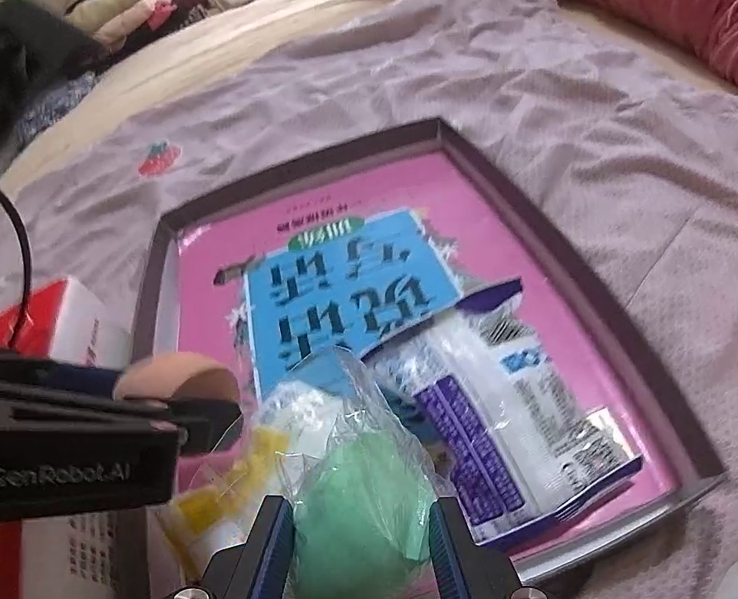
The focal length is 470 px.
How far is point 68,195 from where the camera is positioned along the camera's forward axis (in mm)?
534

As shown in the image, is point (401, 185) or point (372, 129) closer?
point (401, 185)

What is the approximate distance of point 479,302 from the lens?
20.1cm

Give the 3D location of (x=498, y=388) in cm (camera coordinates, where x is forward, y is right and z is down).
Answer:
(16.3, 4.6, 3.1)

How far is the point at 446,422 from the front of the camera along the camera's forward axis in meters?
0.162

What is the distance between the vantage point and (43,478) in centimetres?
6.9

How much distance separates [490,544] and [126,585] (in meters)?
0.144

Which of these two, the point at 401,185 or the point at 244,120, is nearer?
the point at 401,185

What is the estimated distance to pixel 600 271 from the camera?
224 mm

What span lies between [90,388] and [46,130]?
137.1 centimetres

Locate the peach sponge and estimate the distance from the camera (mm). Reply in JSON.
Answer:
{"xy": [177, 379], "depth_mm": 152}

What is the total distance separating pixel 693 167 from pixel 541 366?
213 millimetres

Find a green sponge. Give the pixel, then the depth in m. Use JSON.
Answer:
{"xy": [354, 520], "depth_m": 0.106}

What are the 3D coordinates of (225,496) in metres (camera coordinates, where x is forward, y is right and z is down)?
(0.166, -0.056, 0.075)

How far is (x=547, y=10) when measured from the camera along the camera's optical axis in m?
0.580

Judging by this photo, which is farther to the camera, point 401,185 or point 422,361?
point 401,185

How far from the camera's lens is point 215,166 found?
0.421 metres

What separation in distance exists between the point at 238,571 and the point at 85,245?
0.447 metres

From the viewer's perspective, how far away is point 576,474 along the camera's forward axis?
0.483 ft
